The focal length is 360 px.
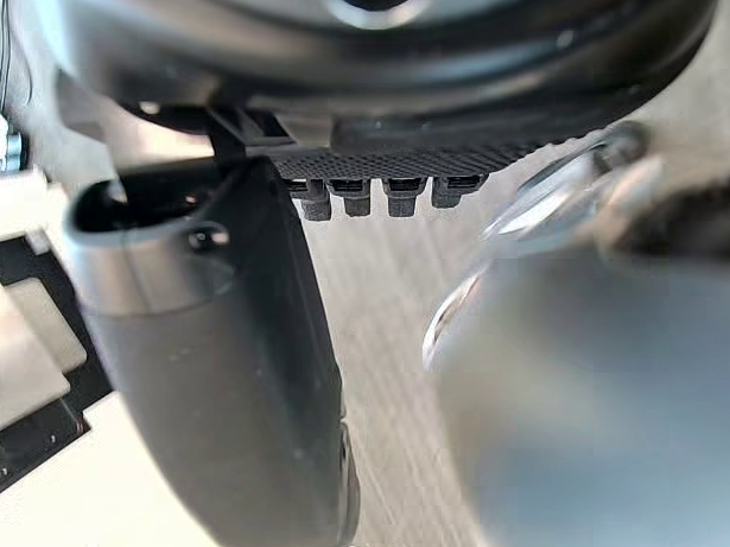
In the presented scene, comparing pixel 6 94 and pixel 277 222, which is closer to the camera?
pixel 277 222

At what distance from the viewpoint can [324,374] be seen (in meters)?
0.065

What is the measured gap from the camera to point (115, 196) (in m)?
0.053

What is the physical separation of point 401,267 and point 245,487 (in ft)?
2.159

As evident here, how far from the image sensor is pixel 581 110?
52mm

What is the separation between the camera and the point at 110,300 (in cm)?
4.4

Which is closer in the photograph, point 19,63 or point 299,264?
point 299,264

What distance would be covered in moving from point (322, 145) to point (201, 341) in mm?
37

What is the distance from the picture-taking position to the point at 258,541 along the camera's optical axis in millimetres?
66

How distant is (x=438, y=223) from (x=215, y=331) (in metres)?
0.610

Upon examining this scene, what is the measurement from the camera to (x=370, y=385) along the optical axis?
2.893ft

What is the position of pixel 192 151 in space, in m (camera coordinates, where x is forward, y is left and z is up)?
(0.051, 0.024, 0.017)

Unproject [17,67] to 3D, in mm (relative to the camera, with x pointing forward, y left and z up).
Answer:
(1057, 1011, 600)

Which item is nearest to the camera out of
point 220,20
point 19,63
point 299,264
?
point 220,20

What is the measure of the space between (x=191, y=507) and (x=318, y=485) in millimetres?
21

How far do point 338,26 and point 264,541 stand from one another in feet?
0.273

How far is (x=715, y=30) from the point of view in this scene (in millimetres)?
399

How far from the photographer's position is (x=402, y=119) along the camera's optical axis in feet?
0.173

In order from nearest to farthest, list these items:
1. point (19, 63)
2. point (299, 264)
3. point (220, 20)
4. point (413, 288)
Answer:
point (220, 20), point (299, 264), point (413, 288), point (19, 63)

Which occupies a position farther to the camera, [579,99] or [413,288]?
[413,288]

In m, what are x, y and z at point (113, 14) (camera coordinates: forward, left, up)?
(0.041, 0.028, 0.028)

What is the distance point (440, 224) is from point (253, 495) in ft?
1.973

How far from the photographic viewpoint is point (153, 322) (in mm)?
46
